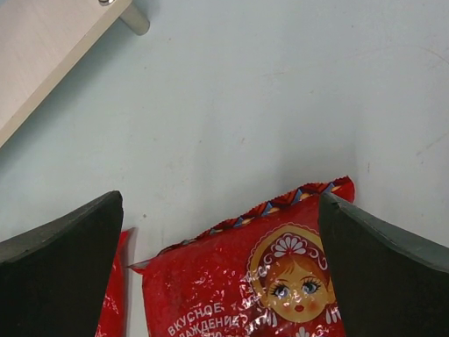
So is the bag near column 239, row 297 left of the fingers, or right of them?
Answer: right
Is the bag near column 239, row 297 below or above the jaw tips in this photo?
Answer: below
